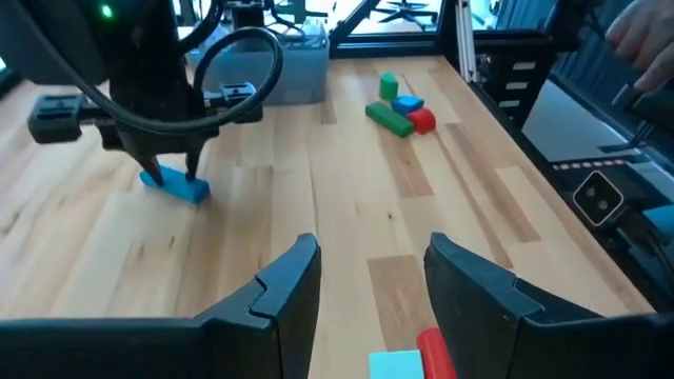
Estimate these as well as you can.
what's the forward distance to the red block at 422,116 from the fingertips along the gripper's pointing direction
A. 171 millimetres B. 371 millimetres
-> B
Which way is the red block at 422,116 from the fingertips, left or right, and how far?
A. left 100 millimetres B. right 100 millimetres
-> B
